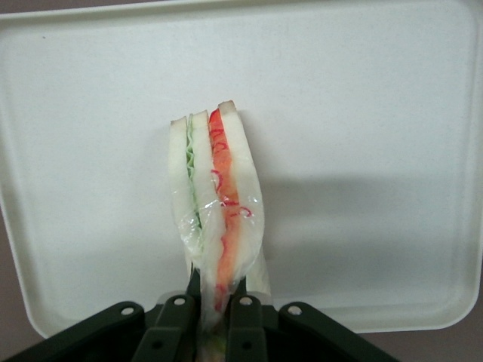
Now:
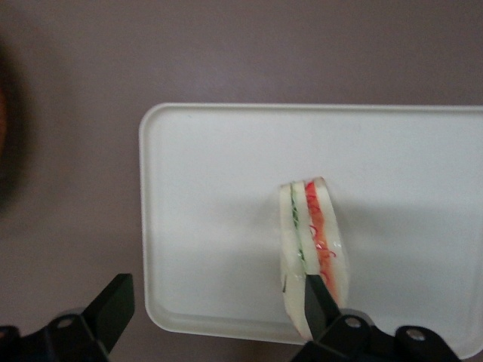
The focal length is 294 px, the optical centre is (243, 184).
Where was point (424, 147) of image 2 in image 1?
[376, 51]
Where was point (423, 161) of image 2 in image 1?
[376, 70]
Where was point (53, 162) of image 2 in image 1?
out of view
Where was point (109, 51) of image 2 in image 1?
out of view
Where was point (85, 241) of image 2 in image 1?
out of view
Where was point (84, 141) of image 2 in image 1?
out of view
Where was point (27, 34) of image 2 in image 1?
out of view
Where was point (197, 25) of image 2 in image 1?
out of view
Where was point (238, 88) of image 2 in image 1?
out of view
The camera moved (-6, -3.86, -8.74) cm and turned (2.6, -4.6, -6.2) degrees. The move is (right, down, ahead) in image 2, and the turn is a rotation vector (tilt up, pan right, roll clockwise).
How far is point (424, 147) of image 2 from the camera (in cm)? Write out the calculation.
Match in image 1: (376, 51)
Lens distortion: small
Without the rotation = (376, 51) rotated by (-2.6, 4.6, 6.2) degrees = (416, 78)
Parallax in y = 78 - 147 = -69 px
Pixels from centre = 78 - 184 = -106 px
Depth = (focal length * move down - pixels from centre * move ahead) / parallax = (294 * (-3.86) - (-106) * (-8.74)) / (-69) = (-1134.84 - 926.44) / (-69) = -2061.28 / (-69) = 29.9 cm
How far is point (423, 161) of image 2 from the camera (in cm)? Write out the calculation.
Match in image 1: (376, 70)
Lens distortion: small
Without the rotation = (376, 70) rotated by (-2.6, 4.6, 6.2) degrees = (415, 97)
Parallax in y = 97 - 161 = -64 px
Pixels from centre = 97 - 184 = -87 px
Depth = (focal length * move down - pixels from centre * move ahead) / parallax = (294 * (-3.86) - (-87) * (-8.74)) / (-64) = (-1134.84 - 760.38) / (-64) = -1895.22 / (-64) = 29.6 cm
